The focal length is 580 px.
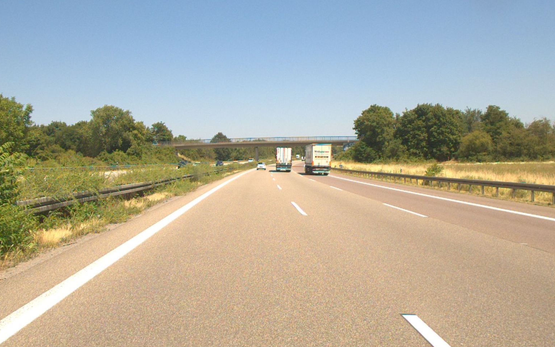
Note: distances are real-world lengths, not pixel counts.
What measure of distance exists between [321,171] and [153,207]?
190 feet

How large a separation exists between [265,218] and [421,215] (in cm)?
528

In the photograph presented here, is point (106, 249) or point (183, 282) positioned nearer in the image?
point (183, 282)

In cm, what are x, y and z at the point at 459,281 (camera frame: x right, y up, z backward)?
(244, -137, -790)

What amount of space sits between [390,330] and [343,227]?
9102mm

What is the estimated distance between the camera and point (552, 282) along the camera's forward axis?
26.6 feet

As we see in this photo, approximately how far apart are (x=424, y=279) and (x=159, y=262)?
3.97m

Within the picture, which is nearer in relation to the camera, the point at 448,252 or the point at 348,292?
the point at 348,292

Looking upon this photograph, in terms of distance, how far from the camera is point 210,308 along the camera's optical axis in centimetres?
620

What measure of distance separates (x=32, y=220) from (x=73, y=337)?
593 centimetres

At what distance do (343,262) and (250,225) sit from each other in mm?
5630

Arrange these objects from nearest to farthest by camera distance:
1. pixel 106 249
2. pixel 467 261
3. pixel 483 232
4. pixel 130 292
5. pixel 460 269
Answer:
pixel 130 292 < pixel 460 269 < pixel 467 261 < pixel 106 249 < pixel 483 232

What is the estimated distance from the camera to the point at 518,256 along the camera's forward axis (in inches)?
410

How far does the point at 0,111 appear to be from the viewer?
56.9 m

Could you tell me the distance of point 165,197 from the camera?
25379 mm

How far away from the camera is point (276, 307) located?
630 cm

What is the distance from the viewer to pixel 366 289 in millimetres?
7347

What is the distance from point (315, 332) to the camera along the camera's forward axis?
5.42 m

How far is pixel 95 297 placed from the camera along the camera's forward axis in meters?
6.67

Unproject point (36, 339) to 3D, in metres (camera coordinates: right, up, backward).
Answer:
(-2.10, -1.38, -5.04)

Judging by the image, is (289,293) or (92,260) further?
(92,260)

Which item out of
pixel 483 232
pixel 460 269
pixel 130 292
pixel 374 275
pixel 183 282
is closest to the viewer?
pixel 130 292

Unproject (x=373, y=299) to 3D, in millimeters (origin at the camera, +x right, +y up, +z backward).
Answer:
(1112, -1390, -6819)
